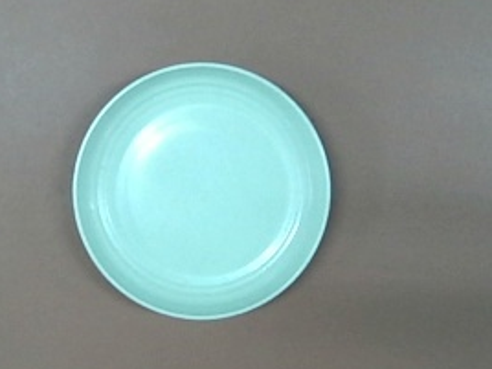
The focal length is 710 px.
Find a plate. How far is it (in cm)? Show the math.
Position in the image: (201, 177)
Opposite edges: (74, 190), (329, 190)
Apparent span = 329 − 74 = 255 px
Physical span ≈ 19.7 cm
Distance = focal length × physical span ÷ apparent span = 710 × 19.7 ÷ 255 = 54.9 cm
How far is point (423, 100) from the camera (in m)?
0.56
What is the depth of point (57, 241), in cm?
58.5
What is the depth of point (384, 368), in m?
0.59
